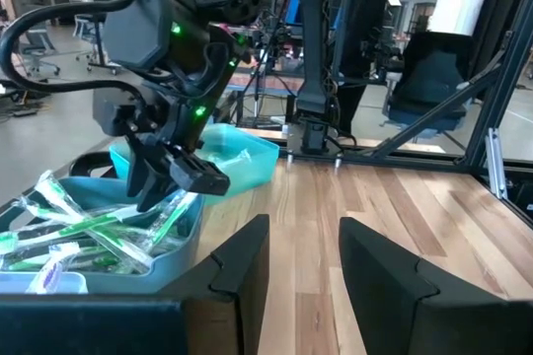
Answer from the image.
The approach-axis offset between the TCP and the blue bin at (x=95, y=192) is 296 mm.
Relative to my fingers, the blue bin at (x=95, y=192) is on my left.
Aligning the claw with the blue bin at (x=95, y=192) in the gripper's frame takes 254 mm left and 106 mm down.
